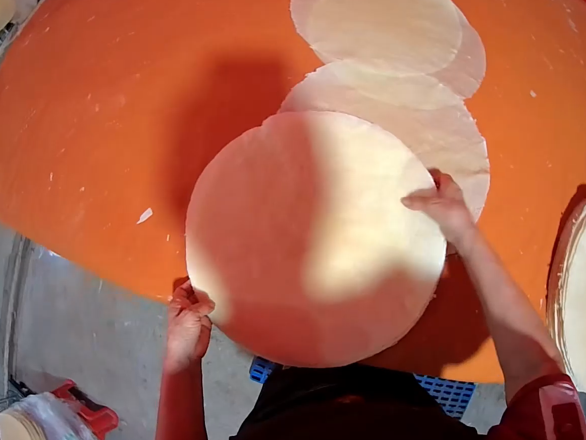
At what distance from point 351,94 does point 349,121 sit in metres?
0.07

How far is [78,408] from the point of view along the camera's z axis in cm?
119.2

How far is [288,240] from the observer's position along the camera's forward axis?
0.44m

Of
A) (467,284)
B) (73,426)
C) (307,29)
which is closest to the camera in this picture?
(467,284)

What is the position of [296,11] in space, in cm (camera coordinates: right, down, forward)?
(1.1, -43.1, 53.9)

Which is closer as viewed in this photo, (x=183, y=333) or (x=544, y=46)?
(x=183, y=333)

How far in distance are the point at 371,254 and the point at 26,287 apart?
7.428 feet

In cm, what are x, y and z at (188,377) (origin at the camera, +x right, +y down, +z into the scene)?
(-12.8, 19.6, 33.4)

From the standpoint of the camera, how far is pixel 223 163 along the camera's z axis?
46.6cm

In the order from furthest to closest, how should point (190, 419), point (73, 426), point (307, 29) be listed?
point (73, 426), point (307, 29), point (190, 419)

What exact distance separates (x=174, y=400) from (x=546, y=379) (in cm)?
41.3

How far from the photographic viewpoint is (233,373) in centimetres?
125.4

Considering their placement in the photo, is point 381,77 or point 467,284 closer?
point 467,284

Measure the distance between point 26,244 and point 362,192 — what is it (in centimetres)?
226.3

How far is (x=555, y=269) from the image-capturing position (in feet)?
1.30

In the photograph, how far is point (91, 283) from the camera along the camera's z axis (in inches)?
55.84

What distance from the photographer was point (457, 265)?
426 millimetres

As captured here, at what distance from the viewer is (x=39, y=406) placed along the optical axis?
980 millimetres

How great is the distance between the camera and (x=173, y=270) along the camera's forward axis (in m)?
0.47

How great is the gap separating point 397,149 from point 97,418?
193.9 cm

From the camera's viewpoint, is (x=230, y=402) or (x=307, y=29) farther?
(x=230, y=402)

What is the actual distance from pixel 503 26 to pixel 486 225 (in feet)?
1.77

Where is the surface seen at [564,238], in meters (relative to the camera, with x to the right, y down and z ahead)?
(0.497, 0.036, 0.403)
